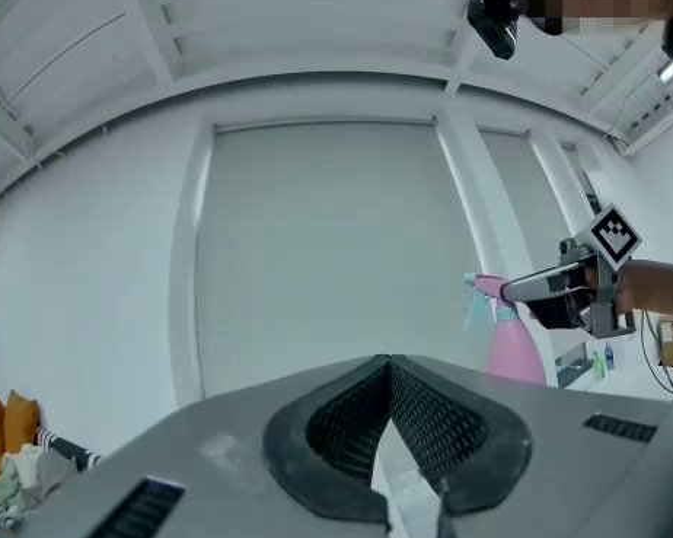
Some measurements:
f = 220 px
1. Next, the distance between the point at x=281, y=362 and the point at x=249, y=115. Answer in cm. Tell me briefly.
Approximately 141.9 cm.
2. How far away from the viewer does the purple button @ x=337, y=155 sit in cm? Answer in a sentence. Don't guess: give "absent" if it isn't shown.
absent
